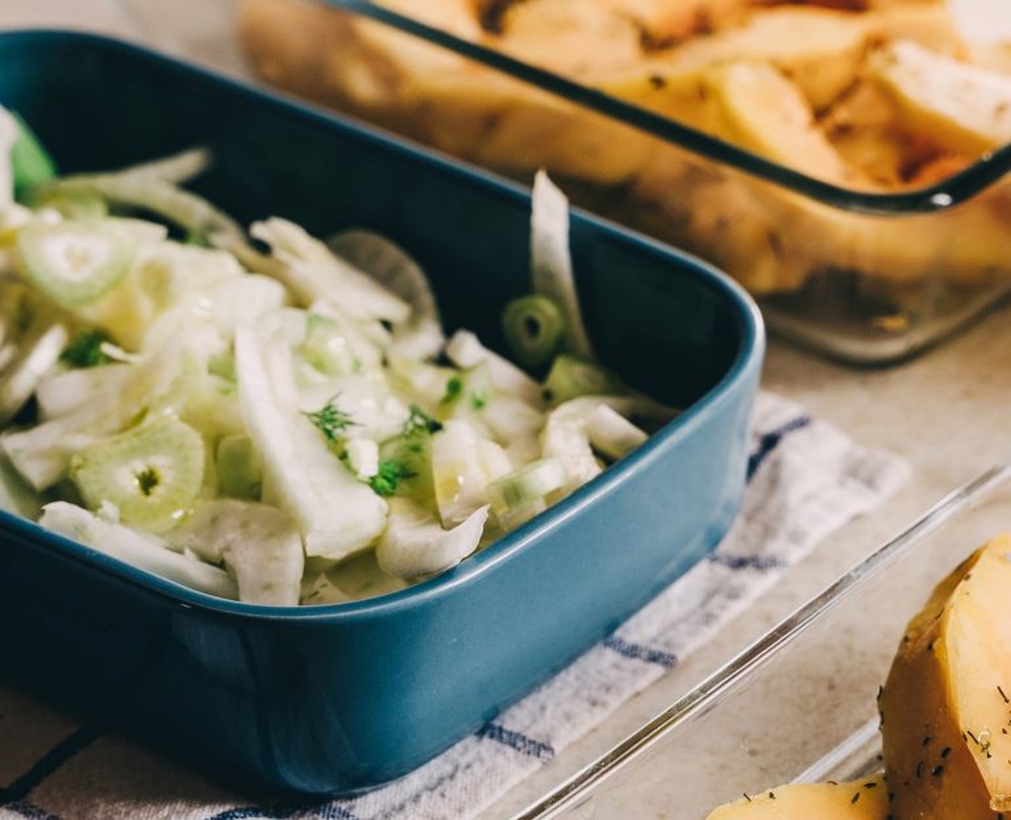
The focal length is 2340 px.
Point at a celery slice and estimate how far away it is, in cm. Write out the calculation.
Position in the image: (302, 460)
Edge pixels: (236, 333), (354, 552)
Span in the image = √((354 - 236)² + (552 - 333)²) = 249 px
True span ≈ 5.3 cm
Depth = focal length × true span / span in the image = 2340 × 5.3 / 249 = 49.8 cm
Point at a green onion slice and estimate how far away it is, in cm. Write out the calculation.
Position in the image: (75, 258)
Edge pixels: (19, 261), (133, 256)
Span in the image = √((133 - 19)² + (261 - 256)²) = 114 px
True span ≈ 2.7 cm
Depth = focal length × true span / span in the image = 2340 × 2.7 / 114 = 55.4 cm
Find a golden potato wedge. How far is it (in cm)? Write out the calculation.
Position in the image: (789, 49)
Edge pixels: (673, 49), (865, 49)
Span in the image = 865 - 673 = 192 px
True span ≈ 5.2 cm
Depth = focal length × true span / span in the image = 2340 × 5.2 / 192 = 63.4 cm
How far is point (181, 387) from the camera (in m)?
0.521
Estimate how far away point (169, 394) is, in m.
0.520
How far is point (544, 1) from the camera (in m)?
0.648
